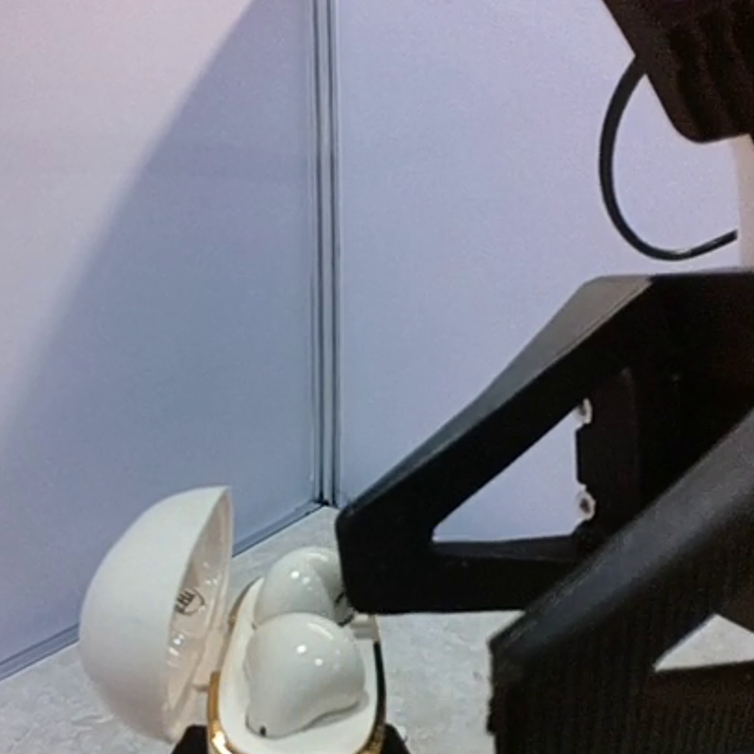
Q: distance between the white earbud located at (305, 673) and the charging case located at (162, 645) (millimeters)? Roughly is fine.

17

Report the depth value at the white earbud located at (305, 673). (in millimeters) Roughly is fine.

72

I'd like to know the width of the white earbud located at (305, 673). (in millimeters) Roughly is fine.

14

